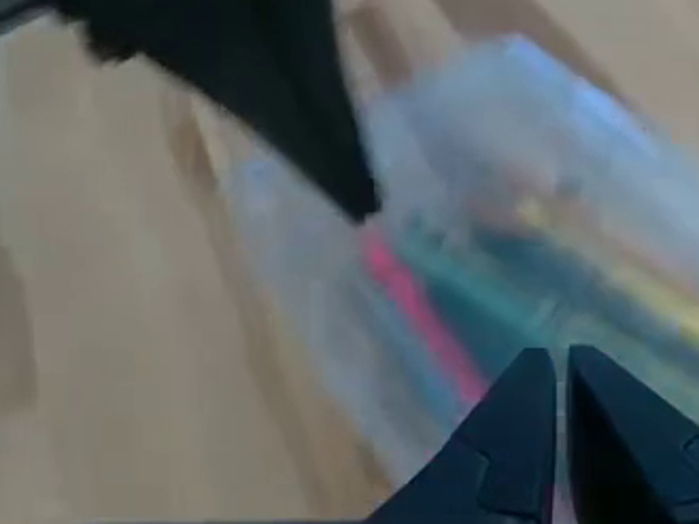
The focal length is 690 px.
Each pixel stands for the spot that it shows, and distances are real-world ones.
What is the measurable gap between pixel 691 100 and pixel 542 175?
2.83 inches

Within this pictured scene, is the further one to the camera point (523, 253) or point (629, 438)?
point (523, 253)

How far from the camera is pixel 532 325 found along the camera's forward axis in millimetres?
248

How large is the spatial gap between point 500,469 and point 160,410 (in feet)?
0.777

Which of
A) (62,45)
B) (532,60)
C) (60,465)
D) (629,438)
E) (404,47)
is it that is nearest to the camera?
(629,438)

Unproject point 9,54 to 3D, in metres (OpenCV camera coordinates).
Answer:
(-0.193, -0.121, 0.445)

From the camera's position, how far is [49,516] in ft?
0.904

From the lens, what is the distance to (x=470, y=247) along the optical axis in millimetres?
274

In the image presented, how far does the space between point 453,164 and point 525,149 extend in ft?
0.104

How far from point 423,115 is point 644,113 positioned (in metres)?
0.099

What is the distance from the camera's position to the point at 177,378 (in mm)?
288

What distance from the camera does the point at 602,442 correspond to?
7.1cm

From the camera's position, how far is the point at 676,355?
0.729ft

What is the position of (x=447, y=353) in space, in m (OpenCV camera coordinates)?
(0.037, 0.034, 0.254)

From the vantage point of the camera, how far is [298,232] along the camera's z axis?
0.306 m

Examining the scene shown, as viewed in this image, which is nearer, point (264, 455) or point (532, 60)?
point (264, 455)

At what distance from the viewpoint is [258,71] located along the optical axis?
165 millimetres

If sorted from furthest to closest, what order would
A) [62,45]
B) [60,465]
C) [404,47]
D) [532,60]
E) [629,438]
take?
1. [62,45]
2. [404,47]
3. [532,60]
4. [60,465]
5. [629,438]

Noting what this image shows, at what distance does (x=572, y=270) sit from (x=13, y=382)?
0.232 m

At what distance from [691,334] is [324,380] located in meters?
0.135

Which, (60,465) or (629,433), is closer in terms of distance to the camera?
(629,433)

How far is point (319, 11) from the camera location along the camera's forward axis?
0.539ft

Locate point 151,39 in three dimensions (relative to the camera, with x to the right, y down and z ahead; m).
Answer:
(-0.040, -0.047, 0.155)
